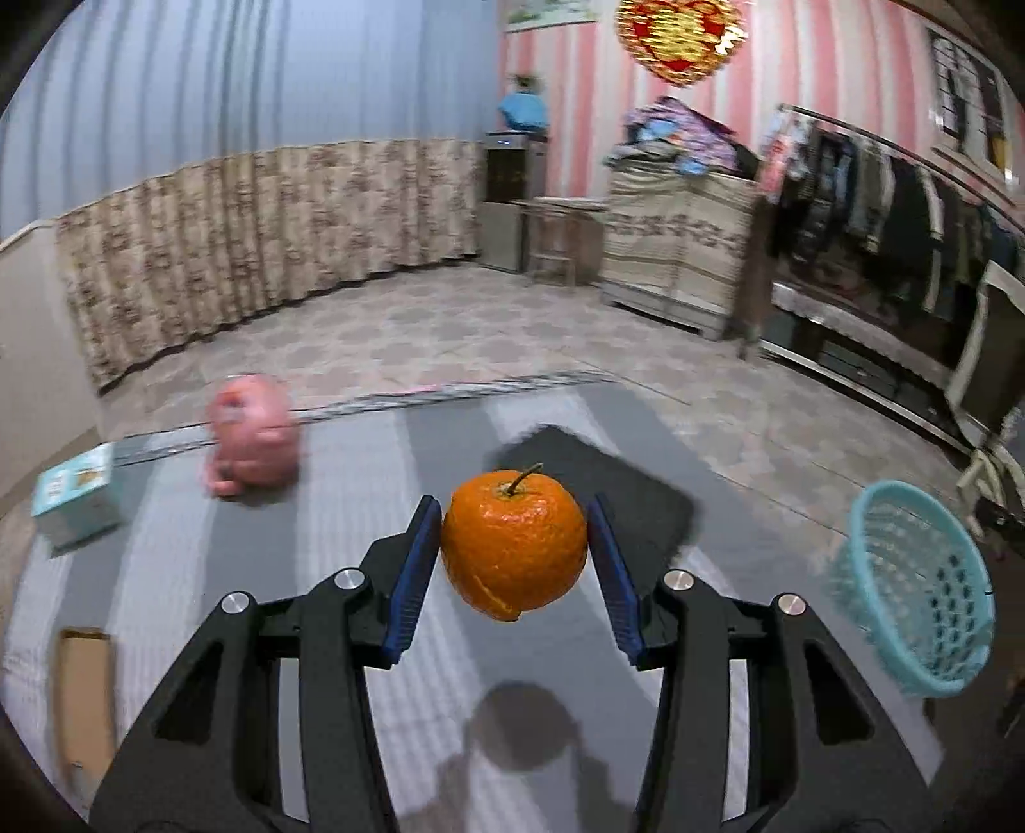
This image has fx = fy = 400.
Prompt: Do you have the striped grey bed cover in sight? Write 1 for yes and 0 for no.
Response: 1

Prompt: Give the pixel coordinates of the orange.
Response: (514,545)

